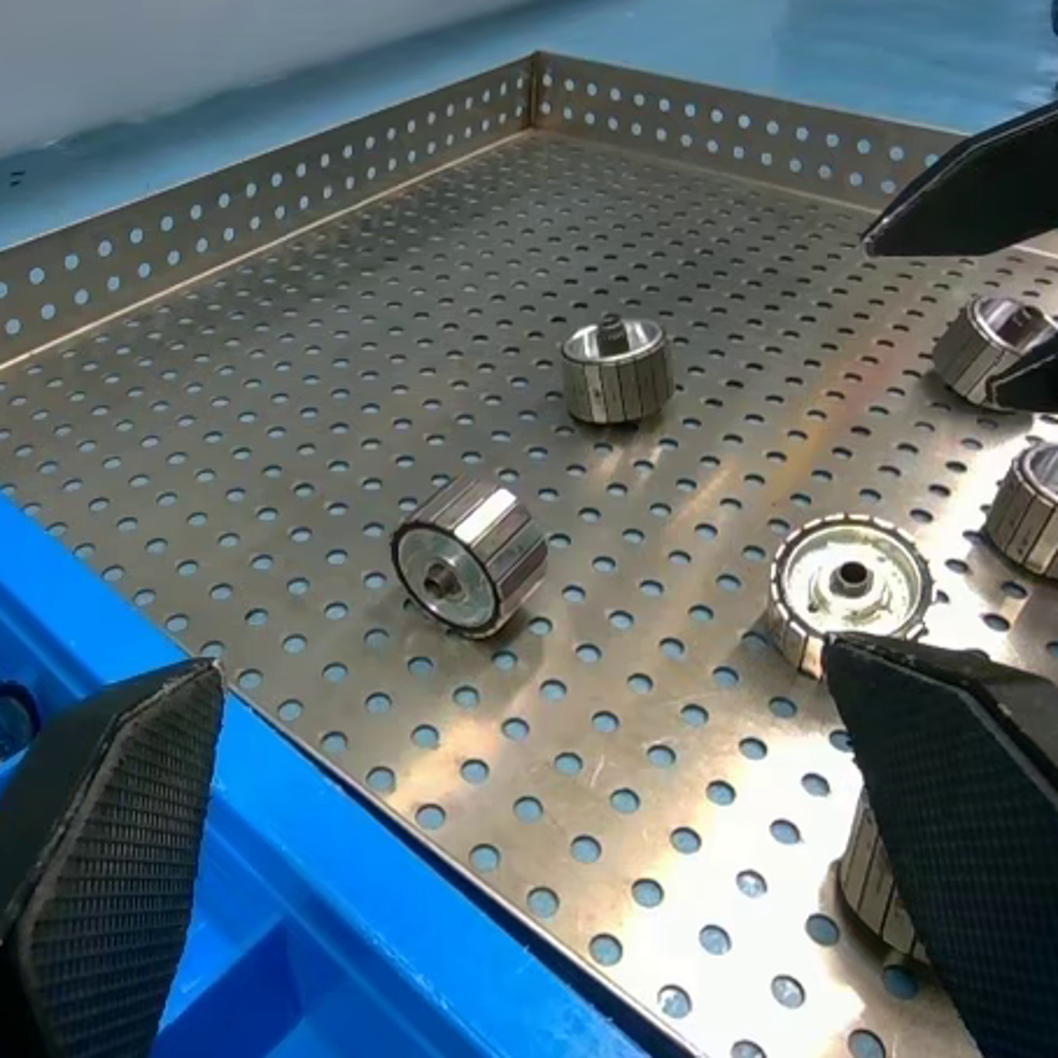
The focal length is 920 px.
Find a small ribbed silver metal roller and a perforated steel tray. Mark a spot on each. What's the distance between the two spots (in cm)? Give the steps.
Small ribbed silver metal roller: at (469, 546), depth ~ 22.3 cm
Perforated steel tray: at (220, 376), depth ~ 34.5 cm
Gap across the image ~ 11.2 cm
Depth gap = 34.5 - 22.3 = 12.2 cm
Total distance = sqrt(gap across the image**2 + depth gap**2) = sqrt(11.2**2 + 12.2**2) = 16.6 cm
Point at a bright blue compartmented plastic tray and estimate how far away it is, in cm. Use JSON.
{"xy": [339, 975], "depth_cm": 13.6}
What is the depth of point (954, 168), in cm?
21.6
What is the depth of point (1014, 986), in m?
0.070
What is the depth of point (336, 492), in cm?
29.2
